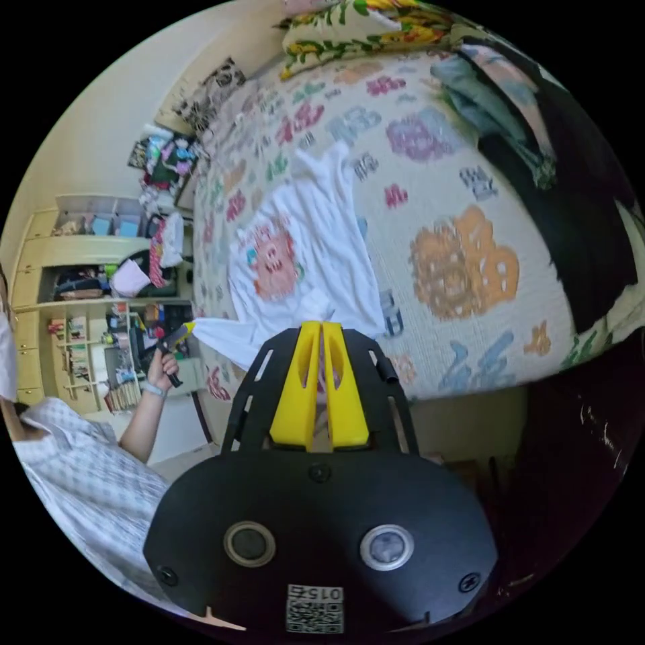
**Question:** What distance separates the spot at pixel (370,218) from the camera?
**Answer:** 328 mm

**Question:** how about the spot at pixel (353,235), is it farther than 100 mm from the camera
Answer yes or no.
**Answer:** Yes

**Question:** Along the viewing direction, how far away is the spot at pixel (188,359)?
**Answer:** 2018 mm

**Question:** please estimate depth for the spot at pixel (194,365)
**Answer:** 2074 mm

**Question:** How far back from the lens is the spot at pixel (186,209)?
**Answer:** 1380 mm

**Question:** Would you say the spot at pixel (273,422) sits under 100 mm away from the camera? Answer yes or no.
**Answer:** Yes

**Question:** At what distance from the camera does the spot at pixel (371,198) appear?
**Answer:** 320 mm

